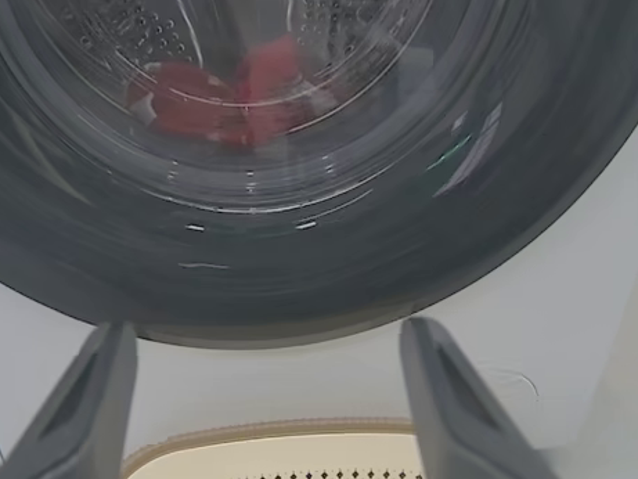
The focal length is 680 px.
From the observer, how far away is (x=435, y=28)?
1.338 feet

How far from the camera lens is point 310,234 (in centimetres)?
39.8

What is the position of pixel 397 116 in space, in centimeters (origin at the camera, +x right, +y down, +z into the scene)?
(4.9, -7.5, 41.9)

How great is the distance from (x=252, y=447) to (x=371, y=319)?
0.14m

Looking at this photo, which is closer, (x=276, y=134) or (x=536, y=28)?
(x=536, y=28)

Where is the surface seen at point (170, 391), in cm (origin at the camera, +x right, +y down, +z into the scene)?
(-11.0, 11.5, 49.5)

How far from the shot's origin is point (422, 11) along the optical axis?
16.31 inches

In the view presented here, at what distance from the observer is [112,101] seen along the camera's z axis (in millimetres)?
433

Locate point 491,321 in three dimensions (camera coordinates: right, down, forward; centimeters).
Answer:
(12.7, 6.2, 50.8)

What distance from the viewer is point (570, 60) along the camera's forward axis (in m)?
0.37

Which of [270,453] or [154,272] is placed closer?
[154,272]

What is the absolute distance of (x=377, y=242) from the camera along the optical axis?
1.322ft

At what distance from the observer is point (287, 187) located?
0.43 m

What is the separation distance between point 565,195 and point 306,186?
15.3 centimetres

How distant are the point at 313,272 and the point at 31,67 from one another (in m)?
0.20

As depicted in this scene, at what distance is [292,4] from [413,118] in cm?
10.7

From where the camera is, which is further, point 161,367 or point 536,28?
point 161,367

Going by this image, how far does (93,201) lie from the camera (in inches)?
14.65

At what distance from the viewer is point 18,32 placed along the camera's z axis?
0.35 metres

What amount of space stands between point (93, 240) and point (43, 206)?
0.03 m

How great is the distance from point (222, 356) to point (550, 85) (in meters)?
0.28
